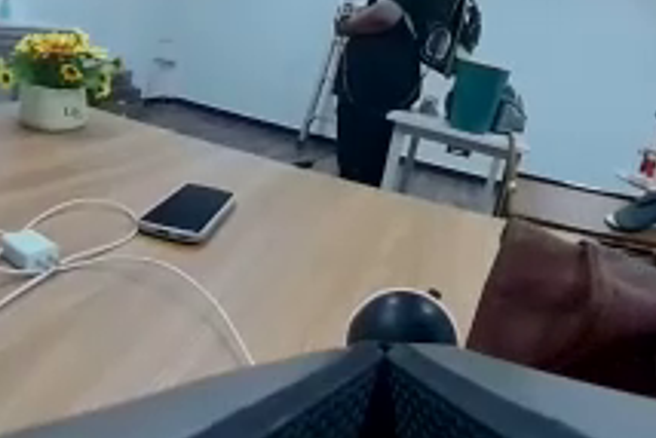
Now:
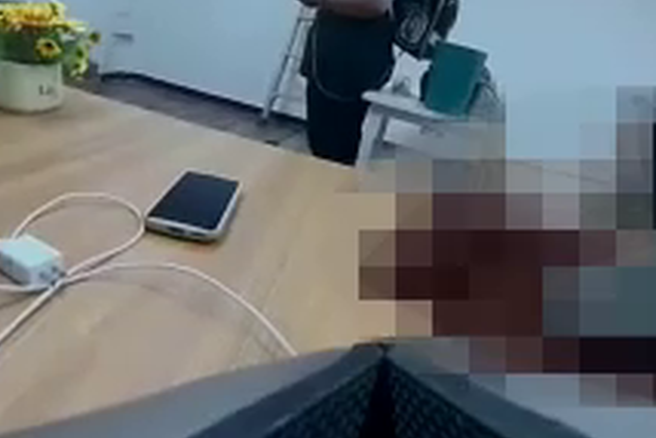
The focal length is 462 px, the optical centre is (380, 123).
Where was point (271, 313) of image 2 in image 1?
[230, 307]
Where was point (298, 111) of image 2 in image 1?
[331, 132]
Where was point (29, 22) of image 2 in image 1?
[54, 50]
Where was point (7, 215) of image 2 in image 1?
[20, 215]
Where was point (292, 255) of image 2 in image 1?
[268, 257]
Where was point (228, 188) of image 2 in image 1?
[221, 198]
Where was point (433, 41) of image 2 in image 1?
[457, 58]
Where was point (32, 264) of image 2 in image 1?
[30, 253]
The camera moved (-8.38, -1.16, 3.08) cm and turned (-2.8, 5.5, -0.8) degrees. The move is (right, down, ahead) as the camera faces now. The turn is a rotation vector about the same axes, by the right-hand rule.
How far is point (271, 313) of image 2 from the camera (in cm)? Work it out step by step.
Match in image 1: (230, 307)
Lens distortion: too large to triangulate
Depth by eye ≈ 35.4 cm
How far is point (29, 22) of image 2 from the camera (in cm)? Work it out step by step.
Match in image 1: (54, 50)
Lens distortion: too large to triangulate
Depth by eye ≈ 60.5 cm
